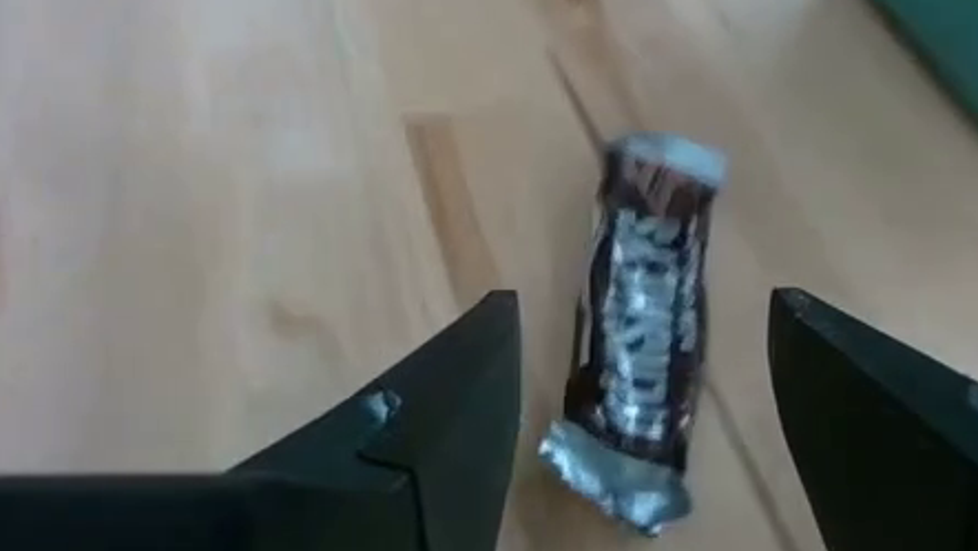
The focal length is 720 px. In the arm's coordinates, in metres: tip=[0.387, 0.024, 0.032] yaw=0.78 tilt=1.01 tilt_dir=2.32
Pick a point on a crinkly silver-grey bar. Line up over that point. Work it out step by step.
Crinkly silver-grey bar: pixel (644, 333)
Going straight down, the gripper lands at: (649, 385)
Error right in the picture ≈ -0.001 m
Error up in the picture ≈ 0.011 m
Picture right, in the arm's axes = (cos(yaw), sin(yaw)) = (cos(0.78), sin(0.78)) = (0.711, 0.703)
Picture up, in the arm's axes = (-sin(yaw), cos(yaw)) = (-0.703, 0.711)
Move = error right × picture right + error up × picture up = -0.001 × (0.711, 0.703) + 0.011 × (-0.703, 0.711) = (-0.008, 0.007) m
New position = tip + move = (0.387, 0.024) + (-0.008, 0.007) = (0.379, 0.031) m
Length of the move = √((-0.008)² + 0.007²) = 0.011 m
Lined up already (within 0.02 m)? 0.011 < 0.02, so yes
